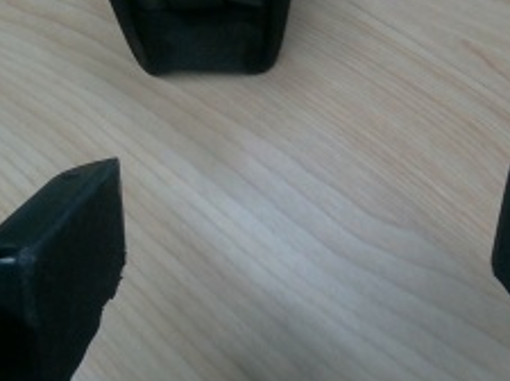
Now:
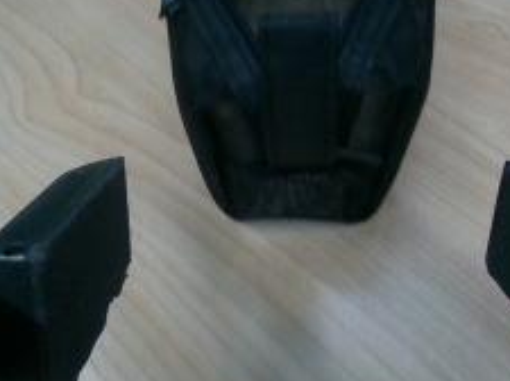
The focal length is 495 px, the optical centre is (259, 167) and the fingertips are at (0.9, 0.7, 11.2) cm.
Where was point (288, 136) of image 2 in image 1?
out of view
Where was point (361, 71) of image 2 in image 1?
out of view
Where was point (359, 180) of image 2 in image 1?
[253, 29]
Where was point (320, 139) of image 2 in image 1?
out of view
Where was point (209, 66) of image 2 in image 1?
out of view
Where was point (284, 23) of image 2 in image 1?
out of view
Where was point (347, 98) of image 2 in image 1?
out of view
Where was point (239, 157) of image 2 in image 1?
[146, 3]
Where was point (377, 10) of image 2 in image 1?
out of view
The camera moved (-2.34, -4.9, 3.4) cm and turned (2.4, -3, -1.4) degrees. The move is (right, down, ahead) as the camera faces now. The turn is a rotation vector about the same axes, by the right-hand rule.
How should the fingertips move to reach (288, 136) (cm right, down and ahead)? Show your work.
Same point in image 1: out of view, so can't triangulate
Depth by eye ≈ 13.5 cm
Right of the camera = (x - centre x) * depth / focal length = (288 - 259) * 13.5 / 495 = 0.8 cm
Down from the camera = (y - centre y) * depth / focal length = (136 - 167) * 13.5 / 495 = -0.8 cm
From the fingertips = (right, down, depth) - fingertips = (0.8, -0.8, 13.5) - (0.9, 0.7, 11.2) = (-0.1, -1.5, 2.3) cm
Between the fingers? no
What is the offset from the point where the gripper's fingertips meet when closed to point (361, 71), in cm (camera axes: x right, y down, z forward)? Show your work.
Same point in image 1: out of view, so can't triangulate
Depth by eye ≈ 12.9 cm
Right of the camera = (x - centre x) * depth / focal length = (361 - 259) * 12.9 / 495 = 2.7 cm
Down from the camera = (y - centre y) * depth / focal length = (71 - 167) * 12.9 / 495 = -2.5 cm
From the fingertips = (right, down, depth) - fingertips = (2.7, -2.5, 12.9) - (0.9, 0.7, 11.2) = (1.8, -3.2, 1.7) cm
Between the fingers? no
